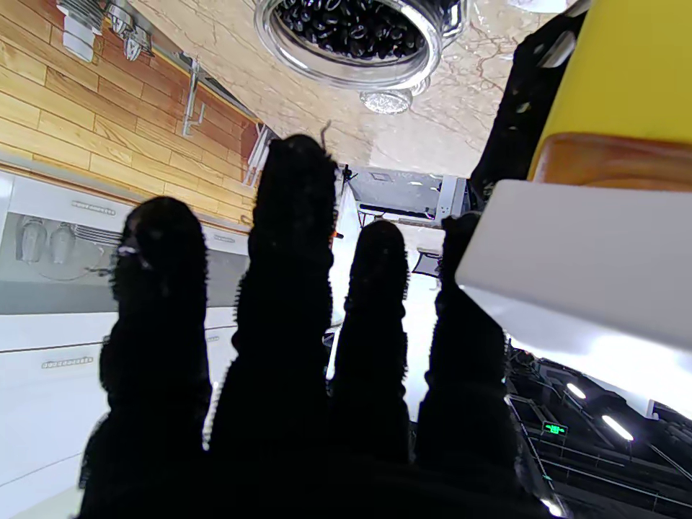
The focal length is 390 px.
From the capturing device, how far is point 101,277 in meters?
0.568

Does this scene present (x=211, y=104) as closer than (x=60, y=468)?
No

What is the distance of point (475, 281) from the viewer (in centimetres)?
10.3

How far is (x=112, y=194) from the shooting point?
1.883 ft

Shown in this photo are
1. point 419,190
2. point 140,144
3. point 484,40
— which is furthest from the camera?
point 419,190

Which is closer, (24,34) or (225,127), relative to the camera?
(24,34)

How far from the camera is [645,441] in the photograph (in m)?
4.987

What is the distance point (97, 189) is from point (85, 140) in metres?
0.069

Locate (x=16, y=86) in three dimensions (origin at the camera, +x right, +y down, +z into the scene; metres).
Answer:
(-0.388, -0.203, 0.438)

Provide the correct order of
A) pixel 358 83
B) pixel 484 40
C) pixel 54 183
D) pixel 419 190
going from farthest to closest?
pixel 419 190 → pixel 54 183 → pixel 484 40 → pixel 358 83

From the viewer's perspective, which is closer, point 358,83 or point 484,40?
point 358,83

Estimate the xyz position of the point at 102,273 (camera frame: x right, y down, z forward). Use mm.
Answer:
(-364, 21, 570)

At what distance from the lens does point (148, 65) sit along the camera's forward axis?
612 millimetres

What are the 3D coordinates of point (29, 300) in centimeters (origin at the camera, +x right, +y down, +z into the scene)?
(-40.0, 5.1, 47.6)

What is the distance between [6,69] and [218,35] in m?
0.247

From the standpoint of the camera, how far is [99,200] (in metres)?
0.554

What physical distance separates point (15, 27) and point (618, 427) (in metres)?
6.565

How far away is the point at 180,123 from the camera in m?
0.690

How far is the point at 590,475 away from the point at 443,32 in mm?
5822

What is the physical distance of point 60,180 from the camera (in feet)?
1.634

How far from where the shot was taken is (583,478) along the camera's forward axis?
456.2 centimetres

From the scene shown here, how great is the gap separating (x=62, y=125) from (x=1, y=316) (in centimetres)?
25.1

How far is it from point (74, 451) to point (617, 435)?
6329 millimetres
